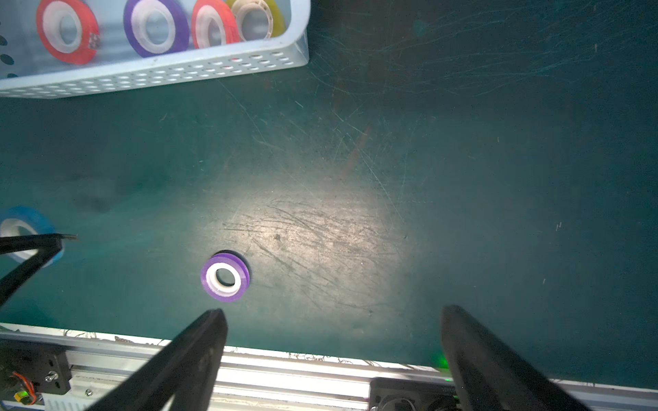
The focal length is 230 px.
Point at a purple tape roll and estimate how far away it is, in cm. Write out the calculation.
Pixel: (138, 35)
Edge pixels: (124, 28), (189, 28)
Span in the image = 189 - 124 = 65 px
Actual span ≈ 5.9 cm
Depth = focal length × actual span / span in the image = 230 × 5.9 / 65 = 20.9 cm
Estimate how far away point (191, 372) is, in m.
0.08
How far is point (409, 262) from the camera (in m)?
0.24
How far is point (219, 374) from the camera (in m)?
0.30
